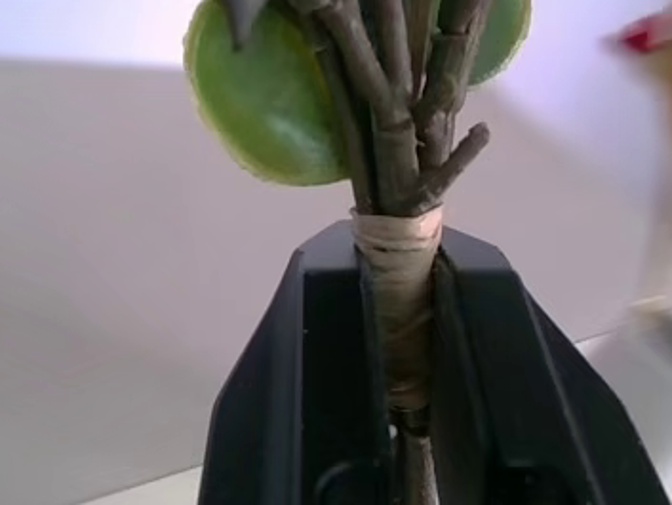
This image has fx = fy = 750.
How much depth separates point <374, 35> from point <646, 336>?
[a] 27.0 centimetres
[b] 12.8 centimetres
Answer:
a
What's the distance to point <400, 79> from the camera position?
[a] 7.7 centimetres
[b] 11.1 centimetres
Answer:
a
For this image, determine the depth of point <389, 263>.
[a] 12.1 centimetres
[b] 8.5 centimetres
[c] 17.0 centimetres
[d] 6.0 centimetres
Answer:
b
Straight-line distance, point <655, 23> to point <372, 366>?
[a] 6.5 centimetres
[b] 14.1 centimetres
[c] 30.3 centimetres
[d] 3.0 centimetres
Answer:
c
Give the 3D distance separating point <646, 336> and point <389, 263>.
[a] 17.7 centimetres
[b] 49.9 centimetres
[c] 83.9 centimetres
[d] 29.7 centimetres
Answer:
d
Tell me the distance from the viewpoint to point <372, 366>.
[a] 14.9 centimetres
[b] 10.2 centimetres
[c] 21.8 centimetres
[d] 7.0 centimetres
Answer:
d
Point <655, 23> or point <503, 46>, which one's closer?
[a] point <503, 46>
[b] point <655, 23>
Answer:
a
